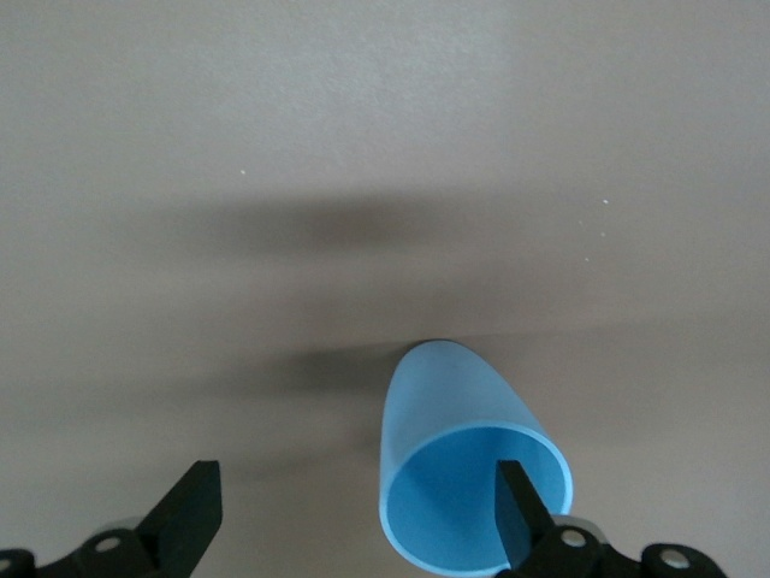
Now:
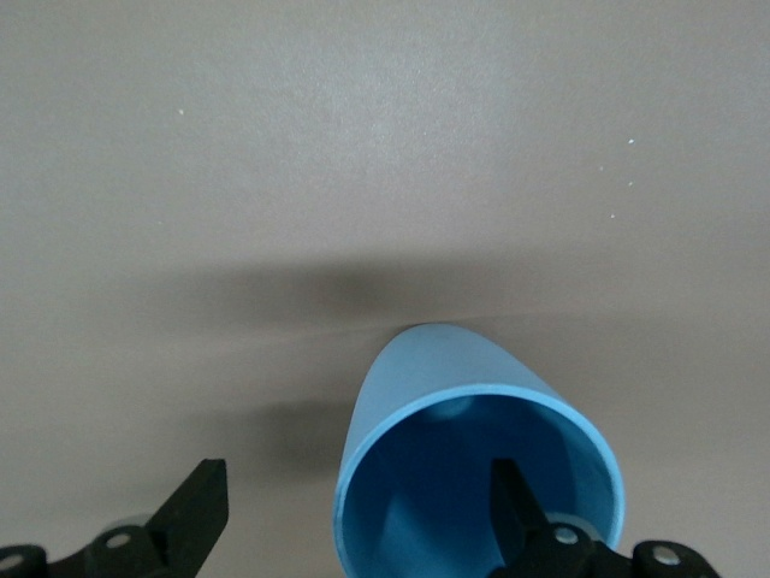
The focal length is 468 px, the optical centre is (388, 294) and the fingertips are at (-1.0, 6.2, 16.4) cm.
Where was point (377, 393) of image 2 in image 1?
[400, 417]
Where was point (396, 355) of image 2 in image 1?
[414, 378]
